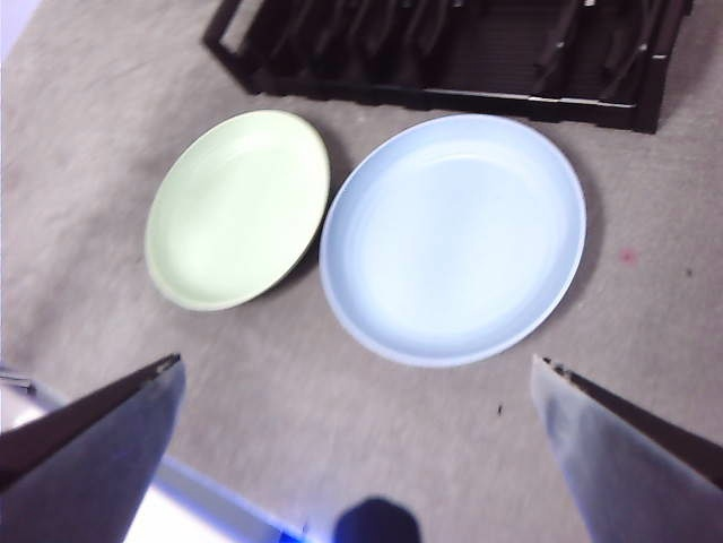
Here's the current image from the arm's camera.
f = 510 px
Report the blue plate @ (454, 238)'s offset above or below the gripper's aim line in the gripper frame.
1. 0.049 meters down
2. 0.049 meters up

1.

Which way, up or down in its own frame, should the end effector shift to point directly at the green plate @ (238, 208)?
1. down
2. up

1.

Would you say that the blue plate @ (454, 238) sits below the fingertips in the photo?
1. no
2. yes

1.

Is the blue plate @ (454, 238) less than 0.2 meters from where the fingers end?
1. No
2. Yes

1.

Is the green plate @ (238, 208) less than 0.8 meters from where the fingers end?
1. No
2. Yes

2.

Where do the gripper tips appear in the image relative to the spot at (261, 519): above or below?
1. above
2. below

1.

